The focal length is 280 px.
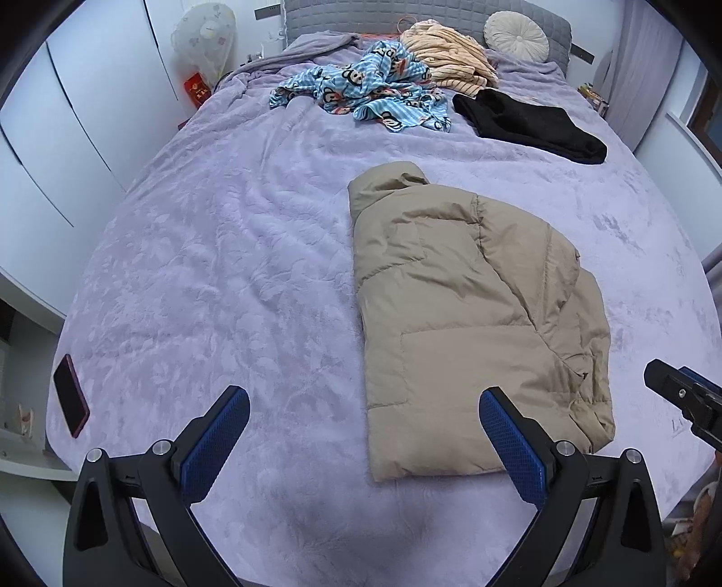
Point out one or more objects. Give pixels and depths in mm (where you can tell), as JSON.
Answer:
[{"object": "black garment", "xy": [533, 123], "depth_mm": 542}, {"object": "blue cartoon-print garment", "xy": [365, 97], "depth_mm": 567}, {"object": "dark phone", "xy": [71, 395]}, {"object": "striped yellow garment", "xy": [446, 56]}, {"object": "jacket", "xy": [469, 325], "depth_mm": 224}]

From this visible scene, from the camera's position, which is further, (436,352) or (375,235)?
(375,235)

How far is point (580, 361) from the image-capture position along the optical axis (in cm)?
22.3

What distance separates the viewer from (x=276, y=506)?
0.229 metres

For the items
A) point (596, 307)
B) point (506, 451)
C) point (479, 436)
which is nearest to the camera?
point (506, 451)

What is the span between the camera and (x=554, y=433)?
0.204m

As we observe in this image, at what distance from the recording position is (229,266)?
38.6 centimetres

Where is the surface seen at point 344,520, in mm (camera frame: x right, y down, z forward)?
(-19, 215, 224)

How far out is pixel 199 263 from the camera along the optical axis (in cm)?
39.1

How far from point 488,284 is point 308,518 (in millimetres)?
291

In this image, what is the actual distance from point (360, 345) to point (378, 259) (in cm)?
10.5

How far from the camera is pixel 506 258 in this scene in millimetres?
248

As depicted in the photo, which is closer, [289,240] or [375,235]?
[375,235]

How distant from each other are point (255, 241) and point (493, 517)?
0.493 metres

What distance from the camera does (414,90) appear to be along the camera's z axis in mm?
615

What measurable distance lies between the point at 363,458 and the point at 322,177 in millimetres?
455

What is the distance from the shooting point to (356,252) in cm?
32.7

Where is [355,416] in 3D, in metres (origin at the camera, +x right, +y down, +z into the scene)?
(-0.009, 0.117, 0.288)
